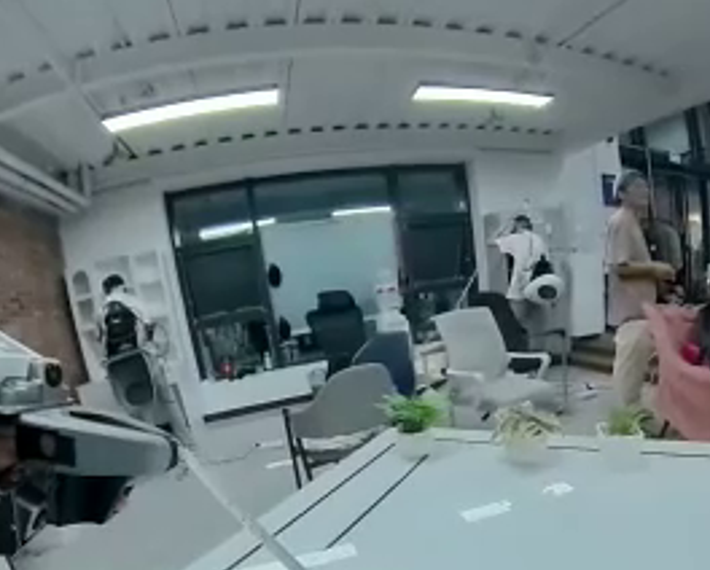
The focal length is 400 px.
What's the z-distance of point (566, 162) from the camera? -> 496 cm.
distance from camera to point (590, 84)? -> 353 cm.
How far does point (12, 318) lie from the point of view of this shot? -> 285 cm.
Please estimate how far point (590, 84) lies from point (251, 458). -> 449 cm.
